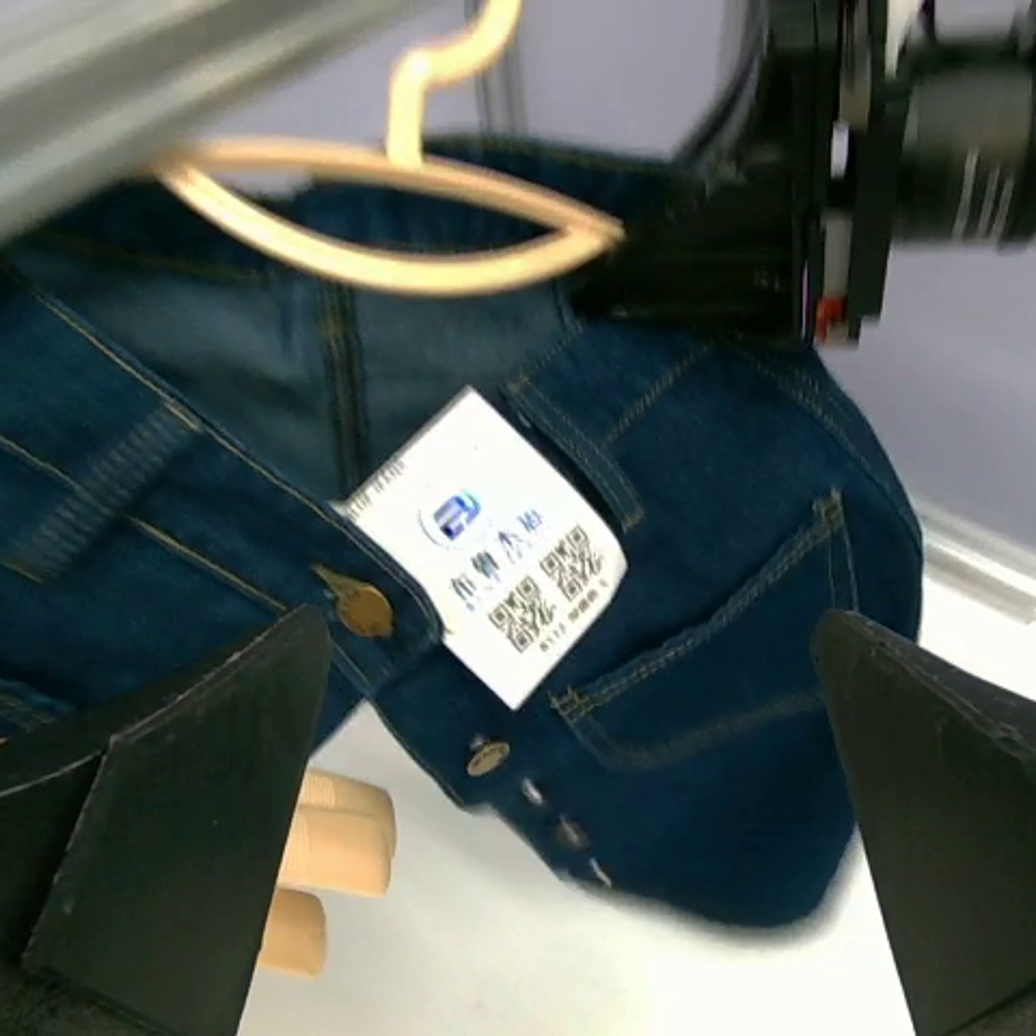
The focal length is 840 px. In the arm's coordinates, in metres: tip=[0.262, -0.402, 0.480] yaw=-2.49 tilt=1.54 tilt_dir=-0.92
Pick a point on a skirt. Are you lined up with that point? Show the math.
Skirt: at (737, 562)
Going straight down, the gripper lands at: (587, 1026)
Error right in the image ≈ 0.056 m
Error up in the image ≈ 0.105 m
Image right, in the arm's axes = (cos(yaw), sin(yaw)) = (cos(-2.49), sin(-2.49)) = (-0.795, -0.606)
Image up, in the arm's axes = (-sin(yaw), cos(yaw)) = (0.606, -0.795)
Move = error right * image right + error up * image up = 0.056 * (-0.795, -0.606) + 0.105 * (0.606, -0.795) = (0.019, -0.117) m
New position = tip + move = (0.262, -0.402) + (0.019, -0.117) = (0.281, -0.519) m
Length of the move = sqrt(0.019^2 + (-0.117)^2) = 0.119 m
Lined up (within 0.02 m)? 0.119 >= 0.02, so no
